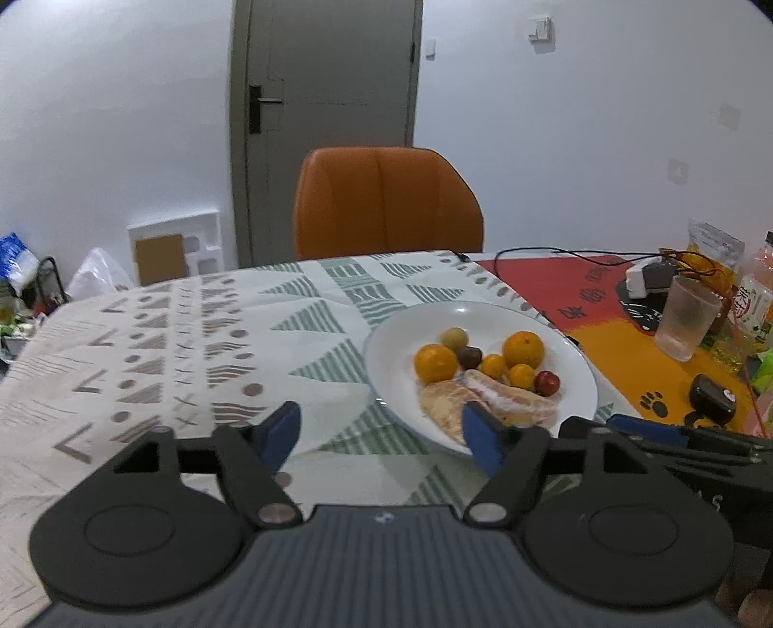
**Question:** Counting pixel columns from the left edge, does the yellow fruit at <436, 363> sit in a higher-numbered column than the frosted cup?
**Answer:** no

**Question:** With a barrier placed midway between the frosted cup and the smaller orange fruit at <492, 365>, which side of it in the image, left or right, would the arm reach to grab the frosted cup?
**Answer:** right

